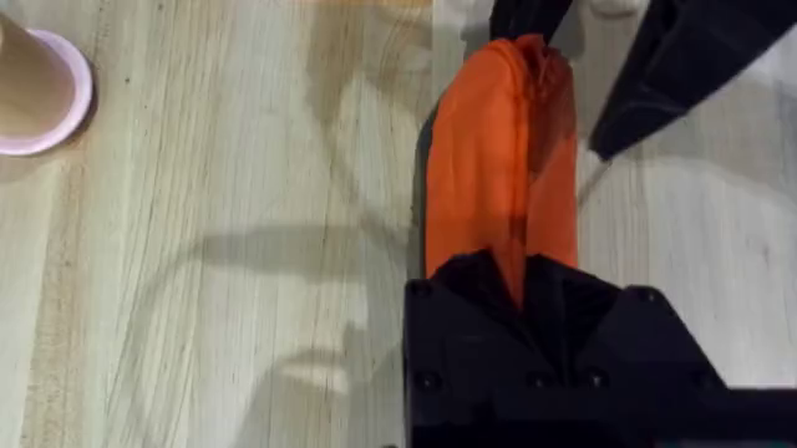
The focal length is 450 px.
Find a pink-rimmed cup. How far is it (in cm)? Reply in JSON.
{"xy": [37, 88], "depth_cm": 24.8}
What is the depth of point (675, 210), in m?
0.287
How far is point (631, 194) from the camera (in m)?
0.287
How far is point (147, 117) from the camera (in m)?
0.282
